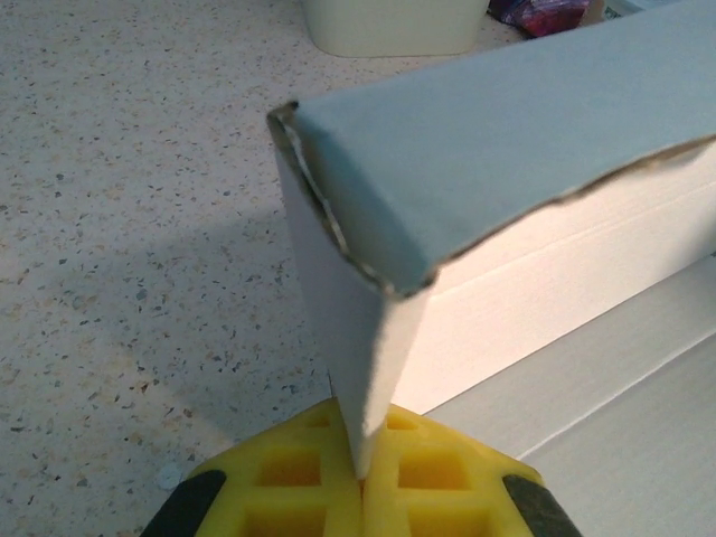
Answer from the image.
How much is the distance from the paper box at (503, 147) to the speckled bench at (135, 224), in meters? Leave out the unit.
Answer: 0.179
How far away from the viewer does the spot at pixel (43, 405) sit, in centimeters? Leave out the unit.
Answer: 14.6
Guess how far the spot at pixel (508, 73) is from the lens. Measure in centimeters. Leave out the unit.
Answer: 6.9
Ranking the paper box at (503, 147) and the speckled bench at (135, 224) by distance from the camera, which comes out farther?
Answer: speckled bench
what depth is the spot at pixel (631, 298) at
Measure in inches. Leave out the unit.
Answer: 7.3
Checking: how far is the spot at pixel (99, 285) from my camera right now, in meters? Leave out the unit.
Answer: 0.174
